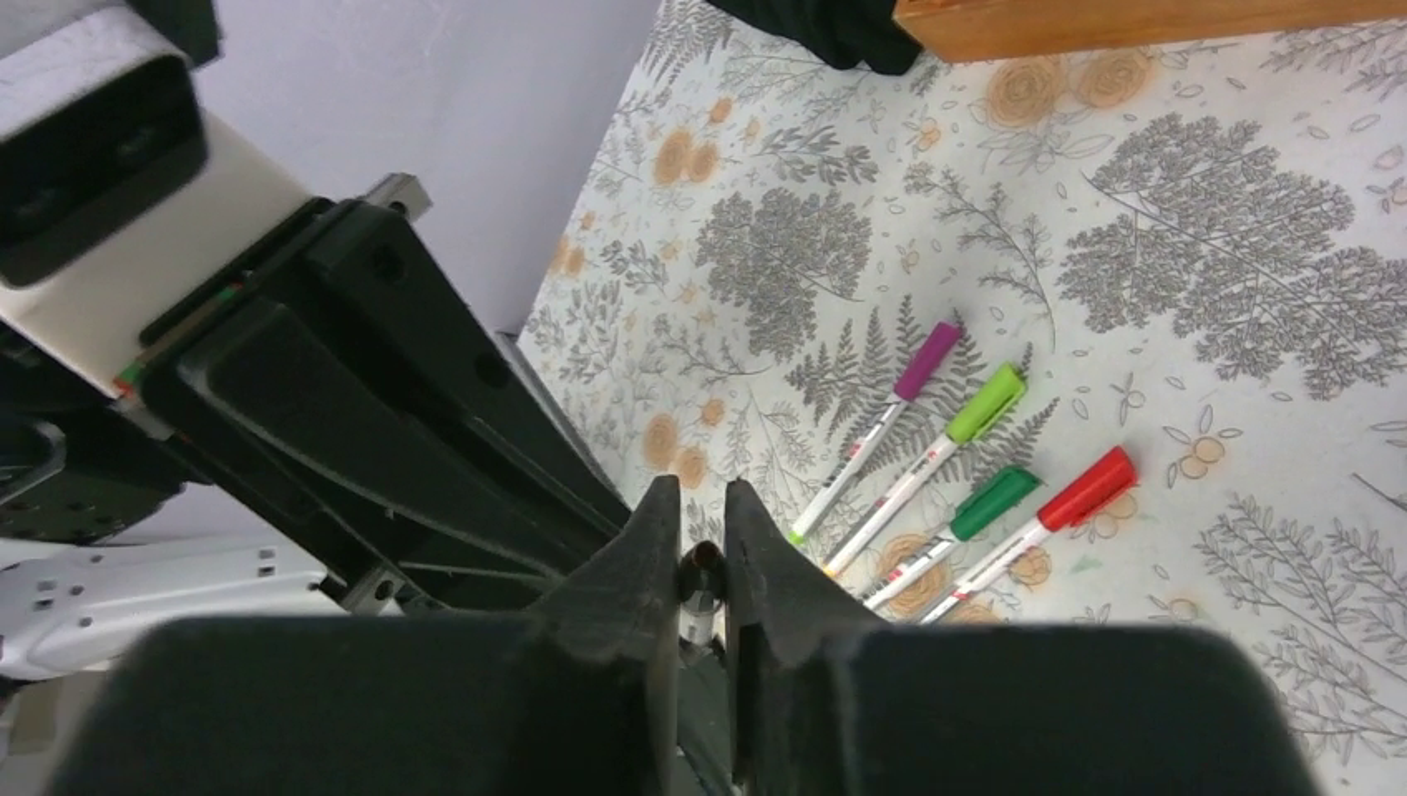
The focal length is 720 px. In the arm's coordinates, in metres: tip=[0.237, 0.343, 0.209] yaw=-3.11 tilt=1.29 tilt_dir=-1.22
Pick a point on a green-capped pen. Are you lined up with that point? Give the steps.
Green-capped pen: at (1012, 481)
Going straight down, the gripper lands at: (1100, 543)
Error right in the picture ≈ -0.027 m
Error up in the picture ≈ 0.027 m
Picture right, in the arm's axes = (cos(yaw), sin(yaw)) = (cos(-3.11), sin(-3.11)) = (-1.000, -0.032)
Picture up, in the arm's axes = (-sin(yaw), cos(yaw)) = (0.032, -1.000)
Move = error right × picture right + error up × picture up = -0.027 × (-1.000, -0.032) + 0.027 × (0.032, -1.000) = (0.028, -0.026) m
New position = tip + move = (0.237, 0.343) + (0.028, -0.026) = (0.265, 0.317) m
Distance to move = √(0.028² + (-0.026)²) = 0.038 m
Lined up (within 0.02 m)? 0.038 ≥ 0.02, so no
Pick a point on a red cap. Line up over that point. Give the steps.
Red cap: at (1110, 476)
Going straight down, the gripper lands at: (1100, 543)
Error right in the picture ≈ 0.012 m
Error up in the picture ≈ 0.024 m
Picture right, in the arm's axes = (cos(yaw), sin(yaw)) = (cos(-3.11), sin(-3.11)) = (-1.000, -0.032)
Picture up, in the arm's axes = (-sin(yaw), cos(yaw)) = (0.032, -1.000)
Move = error right × picture right + error up × picture up = 0.012 × (-1.000, -0.032) + 0.024 × (0.032, -1.000) = (-0.011, -0.024) m
New position = tip + move = (0.237, 0.343) + (-0.011, -0.024) = (0.226, 0.319) m
Distance to move = √((-0.011)² + (-0.024)²) = 0.026 m
Lined up before moving (within 0.02 m)? 0.026 ≥ 0.02, so no
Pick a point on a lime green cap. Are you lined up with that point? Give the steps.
Lime green cap: at (1004, 388)
Going straight down, the gripper lands at: (1100, 543)
Error right in the picture ≈ -0.026 m
Error up in the picture ≈ 0.067 m
Picture right, in the arm's axes = (cos(yaw), sin(yaw)) = (cos(-3.11), sin(-3.11)) = (-1.000, -0.032)
Picture up, in the arm's axes = (-sin(yaw), cos(yaw)) = (0.032, -1.000)
Move = error right × picture right + error up × picture up = -0.026 × (-1.000, -0.032) + 0.067 × (0.032, -1.000) = (0.028, -0.066) m
New position = tip + move = (0.237, 0.343) + (0.028, -0.066) = (0.265, 0.277) m
Distance to move = √(0.028² + (-0.066)²) = 0.072 m
Lined up (within 0.02 m)? 0.072 ≥ 0.02, so no
